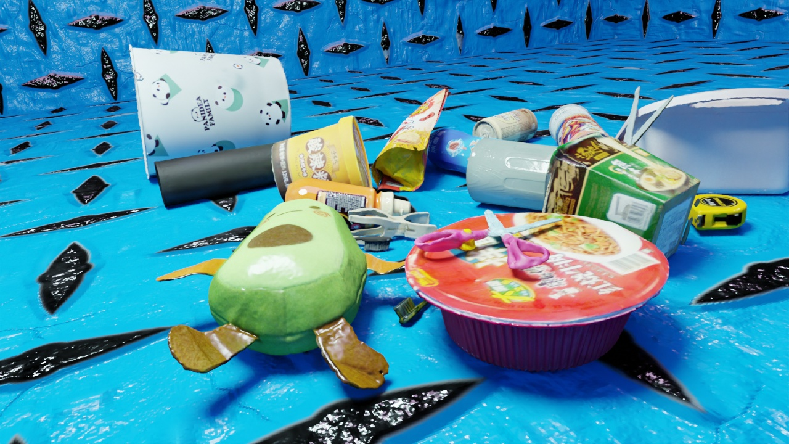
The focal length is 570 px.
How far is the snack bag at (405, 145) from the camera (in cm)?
87.2
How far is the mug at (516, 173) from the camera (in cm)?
71.6
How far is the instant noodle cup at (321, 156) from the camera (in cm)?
76.9
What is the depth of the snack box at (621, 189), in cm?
53.9
